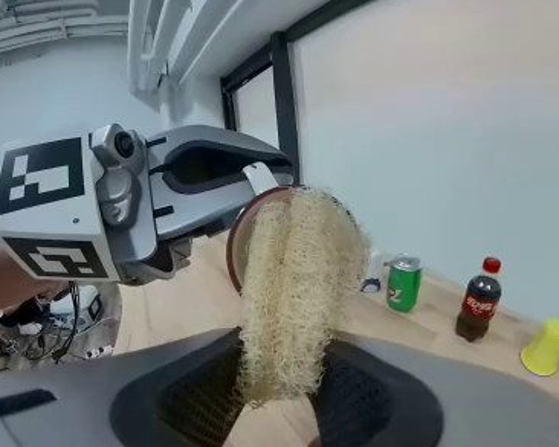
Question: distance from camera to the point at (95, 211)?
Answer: I'd estimate 9.5cm.

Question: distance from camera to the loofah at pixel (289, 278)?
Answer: I'd estimate 10.4cm.

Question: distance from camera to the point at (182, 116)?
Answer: I'd estimate 211.9cm.

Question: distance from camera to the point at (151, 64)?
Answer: I'd estimate 169.2cm.

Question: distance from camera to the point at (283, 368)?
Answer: I'd estimate 8.6cm.

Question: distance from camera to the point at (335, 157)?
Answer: I'd estimate 116.5cm.

